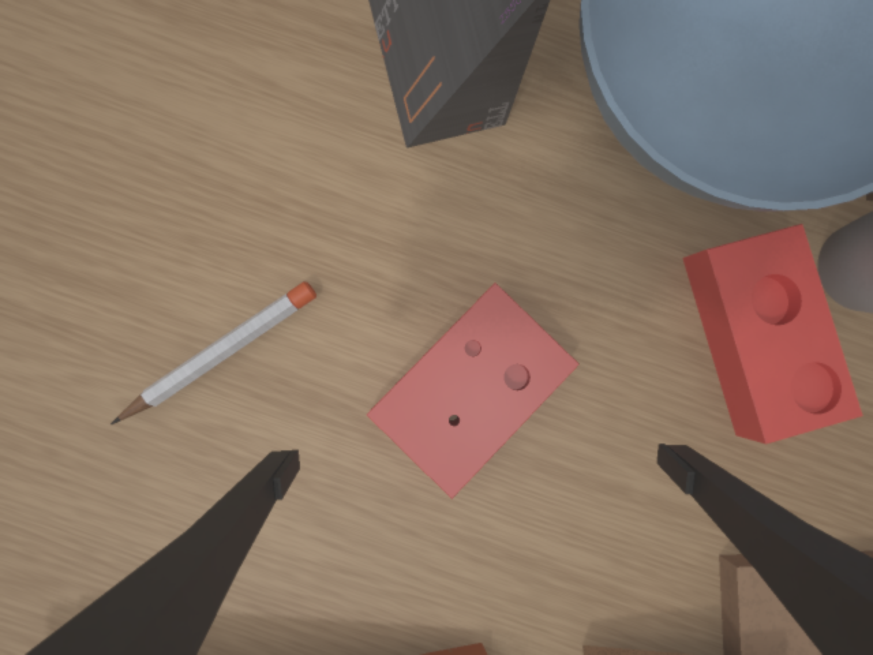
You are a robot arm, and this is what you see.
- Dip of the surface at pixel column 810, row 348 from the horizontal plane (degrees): 0 degrees
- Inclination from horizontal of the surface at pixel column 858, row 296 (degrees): 80 degrees
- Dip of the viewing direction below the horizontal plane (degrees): 87 degrees
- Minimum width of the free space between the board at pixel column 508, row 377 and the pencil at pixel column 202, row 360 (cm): 5.4 cm
